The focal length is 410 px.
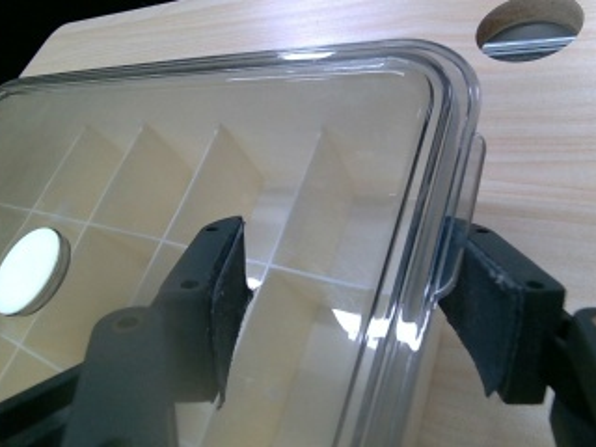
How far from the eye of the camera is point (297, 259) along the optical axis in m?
0.16

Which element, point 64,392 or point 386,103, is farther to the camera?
point 386,103

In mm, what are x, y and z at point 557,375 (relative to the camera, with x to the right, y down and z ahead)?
(45, 27, 69)

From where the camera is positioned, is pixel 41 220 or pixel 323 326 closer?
pixel 323 326

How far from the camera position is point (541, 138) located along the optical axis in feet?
0.58

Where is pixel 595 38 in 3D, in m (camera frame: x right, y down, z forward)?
(0.142, -0.088, 0.188)

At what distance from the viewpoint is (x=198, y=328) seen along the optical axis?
7.2cm

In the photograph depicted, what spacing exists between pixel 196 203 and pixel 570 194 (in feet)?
0.52

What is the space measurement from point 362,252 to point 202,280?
0.12 metres

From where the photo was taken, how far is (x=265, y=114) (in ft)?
0.57

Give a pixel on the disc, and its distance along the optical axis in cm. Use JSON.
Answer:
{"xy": [28, 272], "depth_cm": 15.1}

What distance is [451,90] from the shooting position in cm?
11.4

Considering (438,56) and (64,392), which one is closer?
(64,392)

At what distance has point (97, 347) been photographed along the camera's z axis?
6.1 cm

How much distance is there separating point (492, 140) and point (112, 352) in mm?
183

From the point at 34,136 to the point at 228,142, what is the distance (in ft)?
0.49

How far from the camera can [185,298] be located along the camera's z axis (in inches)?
2.78

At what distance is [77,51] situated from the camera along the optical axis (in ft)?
1.48
